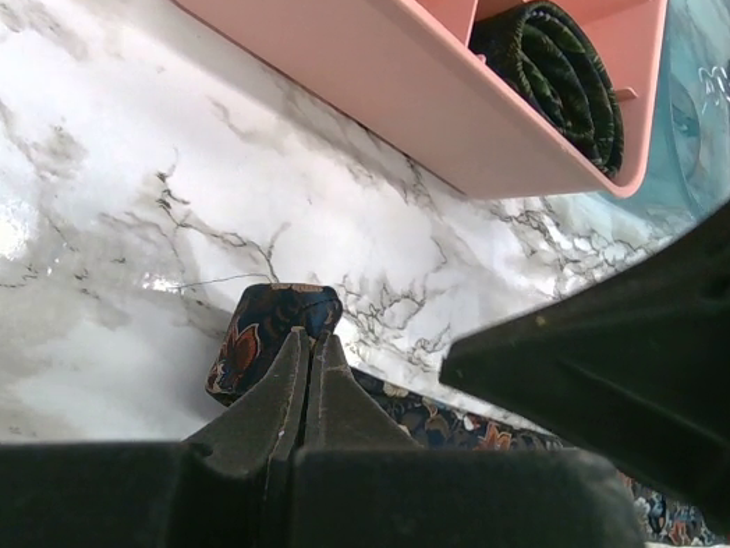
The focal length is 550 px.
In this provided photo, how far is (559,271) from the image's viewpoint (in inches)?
14.74

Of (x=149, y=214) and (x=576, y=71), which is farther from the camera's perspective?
(x=576, y=71)

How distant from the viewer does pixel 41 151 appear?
17.4cm

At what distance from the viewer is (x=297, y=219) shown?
9.39 inches

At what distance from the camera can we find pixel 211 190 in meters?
0.213

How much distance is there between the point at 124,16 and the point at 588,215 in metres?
0.330

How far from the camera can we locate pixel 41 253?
17.3 centimetres

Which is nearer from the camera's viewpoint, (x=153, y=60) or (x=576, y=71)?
(x=153, y=60)

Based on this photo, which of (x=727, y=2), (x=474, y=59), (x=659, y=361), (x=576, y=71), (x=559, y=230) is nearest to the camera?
(x=659, y=361)

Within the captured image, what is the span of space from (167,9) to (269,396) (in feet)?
0.566

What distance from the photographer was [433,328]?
0.293 metres

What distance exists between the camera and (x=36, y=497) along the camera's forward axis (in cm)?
3.1

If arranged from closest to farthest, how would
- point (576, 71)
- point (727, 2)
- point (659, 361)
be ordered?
point (659, 361), point (576, 71), point (727, 2)

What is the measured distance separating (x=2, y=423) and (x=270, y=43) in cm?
16.3

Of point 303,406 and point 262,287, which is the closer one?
point 303,406

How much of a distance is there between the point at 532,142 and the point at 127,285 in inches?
6.67

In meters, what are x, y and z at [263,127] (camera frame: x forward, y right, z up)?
(0.230, -0.043, 0.062)

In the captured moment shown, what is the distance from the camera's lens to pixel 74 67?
182mm

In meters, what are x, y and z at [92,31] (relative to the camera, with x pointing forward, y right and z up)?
(0.186, -0.096, 0.085)

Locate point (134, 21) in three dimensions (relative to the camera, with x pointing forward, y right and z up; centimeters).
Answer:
(19.5, -8.5, 9.3)

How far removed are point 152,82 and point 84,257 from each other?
0.070 m

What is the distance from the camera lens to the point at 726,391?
151mm

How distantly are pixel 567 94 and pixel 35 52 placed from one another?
225 millimetres
